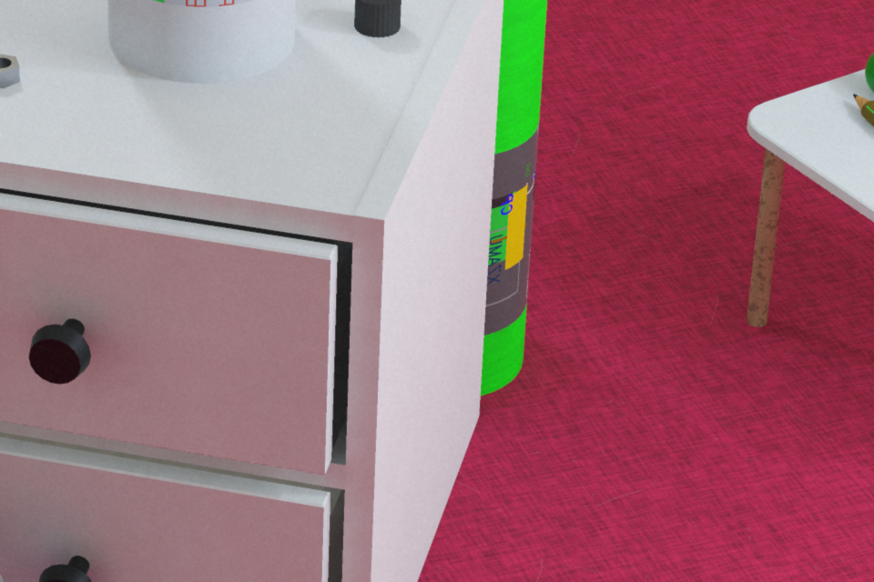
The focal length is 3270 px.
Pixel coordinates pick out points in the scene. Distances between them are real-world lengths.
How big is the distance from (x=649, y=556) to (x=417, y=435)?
167 mm

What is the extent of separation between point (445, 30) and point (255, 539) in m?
0.260

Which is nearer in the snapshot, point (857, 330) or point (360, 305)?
point (360, 305)

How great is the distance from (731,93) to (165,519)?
0.701 metres

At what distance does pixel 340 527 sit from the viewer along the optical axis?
1554 millimetres

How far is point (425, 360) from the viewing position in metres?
1.581

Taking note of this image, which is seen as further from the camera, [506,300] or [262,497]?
[506,300]

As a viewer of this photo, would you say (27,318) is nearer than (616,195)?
Yes

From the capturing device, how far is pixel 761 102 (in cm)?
209.0

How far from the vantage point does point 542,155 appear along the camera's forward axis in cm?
202.3

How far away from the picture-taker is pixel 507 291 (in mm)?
1774

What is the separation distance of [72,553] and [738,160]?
2.096 ft

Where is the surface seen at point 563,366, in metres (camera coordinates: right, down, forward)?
(0.071, 0.042, 1.830)

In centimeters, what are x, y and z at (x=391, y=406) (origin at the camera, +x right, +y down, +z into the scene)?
(-2.1, 5.3, 150.5)

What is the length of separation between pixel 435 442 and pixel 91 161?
0.286 metres

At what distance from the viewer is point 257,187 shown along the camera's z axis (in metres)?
1.435

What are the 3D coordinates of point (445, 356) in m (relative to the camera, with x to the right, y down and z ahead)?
(0.004, 0.033, 1.640)

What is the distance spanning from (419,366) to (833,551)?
0.270 m

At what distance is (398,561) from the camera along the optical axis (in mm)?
1593

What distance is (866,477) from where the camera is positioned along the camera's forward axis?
5.749ft

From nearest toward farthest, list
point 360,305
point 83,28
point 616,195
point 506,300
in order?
1. point 360,305
2. point 83,28
3. point 506,300
4. point 616,195

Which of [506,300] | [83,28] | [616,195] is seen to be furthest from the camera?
[616,195]

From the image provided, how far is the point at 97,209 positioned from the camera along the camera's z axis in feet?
4.739
